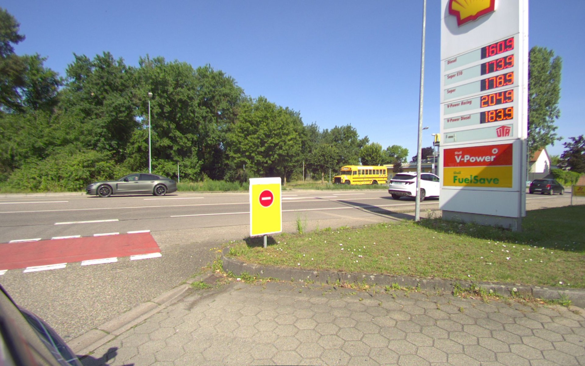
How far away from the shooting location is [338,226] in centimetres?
883

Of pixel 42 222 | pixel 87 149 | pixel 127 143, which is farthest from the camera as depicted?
pixel 127 143

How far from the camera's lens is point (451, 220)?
8.60 meters

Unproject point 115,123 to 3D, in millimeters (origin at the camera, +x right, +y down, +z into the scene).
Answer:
(-18028, -5973, 31740)

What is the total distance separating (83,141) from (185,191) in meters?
17.2

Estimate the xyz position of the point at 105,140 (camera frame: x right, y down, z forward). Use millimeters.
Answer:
(-19417, -4260, 32422)

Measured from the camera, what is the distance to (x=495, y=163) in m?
7.60

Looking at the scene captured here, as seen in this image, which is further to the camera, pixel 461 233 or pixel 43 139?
pixel 43 139

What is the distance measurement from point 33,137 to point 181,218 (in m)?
25.3

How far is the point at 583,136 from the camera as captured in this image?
250ft

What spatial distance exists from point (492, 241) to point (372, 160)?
130 ft

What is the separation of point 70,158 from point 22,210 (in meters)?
18.5

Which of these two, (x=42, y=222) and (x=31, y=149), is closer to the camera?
(x=42, y=222)

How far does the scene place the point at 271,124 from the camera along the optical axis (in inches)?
1207

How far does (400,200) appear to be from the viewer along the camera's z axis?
57.7 feet

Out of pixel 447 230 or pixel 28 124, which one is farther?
pixel 28 124

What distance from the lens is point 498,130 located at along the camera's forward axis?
7.52 m

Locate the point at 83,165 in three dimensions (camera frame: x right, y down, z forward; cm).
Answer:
(-1694, -134, 2516)

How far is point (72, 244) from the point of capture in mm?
6092

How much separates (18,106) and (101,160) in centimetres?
2215

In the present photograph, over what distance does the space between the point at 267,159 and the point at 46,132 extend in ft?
65.1

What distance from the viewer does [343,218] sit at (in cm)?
1045

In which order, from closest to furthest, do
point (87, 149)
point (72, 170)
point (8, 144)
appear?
1. point (72, 170)
2. point (8, 144)
3. point (87, 149)
